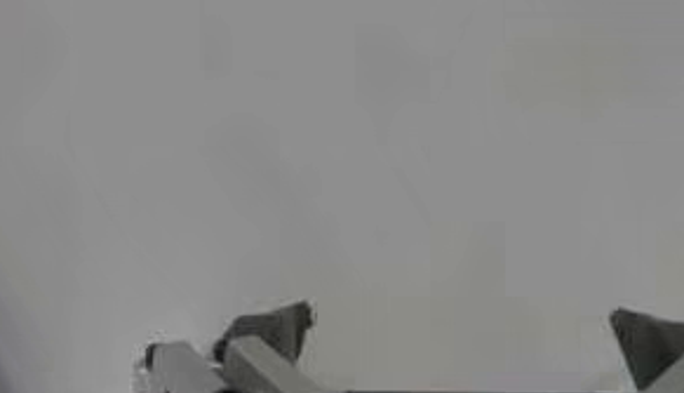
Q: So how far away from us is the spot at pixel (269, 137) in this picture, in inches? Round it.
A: Approximately 28 inches
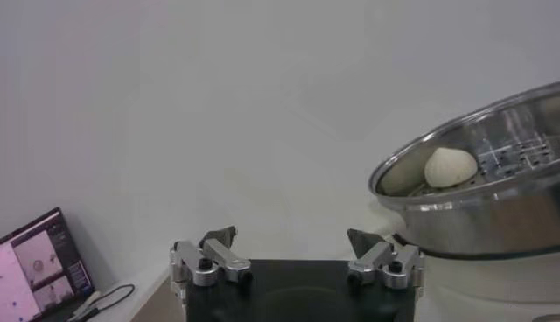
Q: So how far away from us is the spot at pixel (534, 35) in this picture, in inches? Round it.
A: Approximately 23 inches
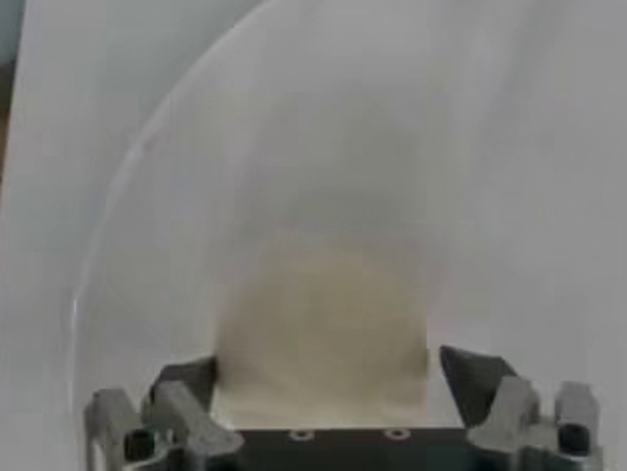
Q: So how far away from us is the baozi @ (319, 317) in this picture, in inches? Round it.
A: Approximately 10 inches
